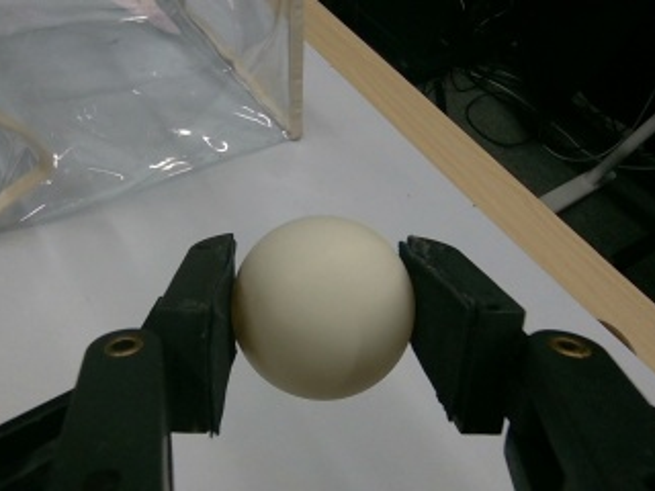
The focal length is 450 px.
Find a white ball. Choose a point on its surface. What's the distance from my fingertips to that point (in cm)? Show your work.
Where the fingertips would meet: pixel (319, 271), depth ≈ 11.2 cm
White ball: pixel (328, 346), depth ≈ 7.9 cm
Ahead = object depth - fingertip depth = 7.9 - 11.2 = -3.3 cm
Right of the fingertips ≈ -0.1 cm
Down from the fingertips ≈ 1.2 cm
Total distance = √(ahead² + right² + down²) = √((-3.3)² + (-0.1)² + 1.2²) = 3.5 cm
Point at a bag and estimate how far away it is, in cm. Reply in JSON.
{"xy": [74, 97], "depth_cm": 34.9}
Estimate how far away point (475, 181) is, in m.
0.414
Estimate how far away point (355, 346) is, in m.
0.080
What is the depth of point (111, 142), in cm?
33.0
